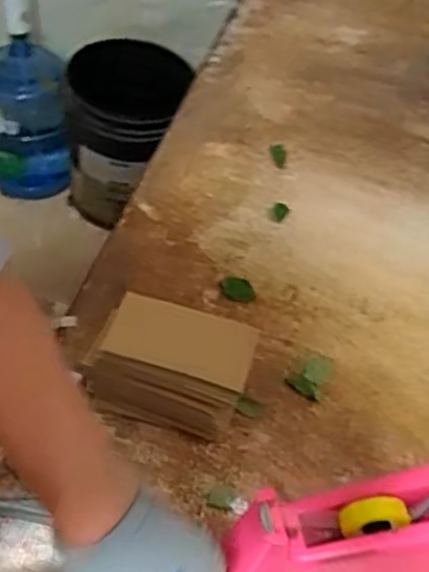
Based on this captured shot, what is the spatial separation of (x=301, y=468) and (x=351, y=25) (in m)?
0.79

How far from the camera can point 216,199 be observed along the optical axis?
0.91 metres

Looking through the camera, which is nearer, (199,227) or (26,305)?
(26,305)

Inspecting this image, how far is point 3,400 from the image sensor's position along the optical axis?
0.41 m

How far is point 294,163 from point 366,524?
1.826ft

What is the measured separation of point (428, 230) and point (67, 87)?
1020 millimetres

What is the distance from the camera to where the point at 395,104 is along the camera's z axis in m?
1.09

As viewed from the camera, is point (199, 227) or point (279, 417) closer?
point (279, 417)

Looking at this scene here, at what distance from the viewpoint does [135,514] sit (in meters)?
0.43

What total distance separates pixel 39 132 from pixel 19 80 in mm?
126

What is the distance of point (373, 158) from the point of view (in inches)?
39.91

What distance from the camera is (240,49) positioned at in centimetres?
112.2

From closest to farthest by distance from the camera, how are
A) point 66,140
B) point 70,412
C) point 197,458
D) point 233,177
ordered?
point 70,412 < point 197,458 < point 233,177 < point 66,140

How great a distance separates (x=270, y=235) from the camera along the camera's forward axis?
0.88 meters

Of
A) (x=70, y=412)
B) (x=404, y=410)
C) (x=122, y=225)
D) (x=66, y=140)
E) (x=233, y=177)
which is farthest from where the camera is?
(x=66, y=140)

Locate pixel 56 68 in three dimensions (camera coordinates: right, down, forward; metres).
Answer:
(-0.377, -0.509, 1.705)

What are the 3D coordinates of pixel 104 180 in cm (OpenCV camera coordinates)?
(-27.1, -25.4, 173.8)

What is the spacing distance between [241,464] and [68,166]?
1.32m

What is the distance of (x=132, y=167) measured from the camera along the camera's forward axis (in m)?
1.65

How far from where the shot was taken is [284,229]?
891 millimetres

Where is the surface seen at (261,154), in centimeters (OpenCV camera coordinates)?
(6.1, -17.5, 98.2)

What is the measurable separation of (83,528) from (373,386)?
41.9 cm

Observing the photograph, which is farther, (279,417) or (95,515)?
(279,417)
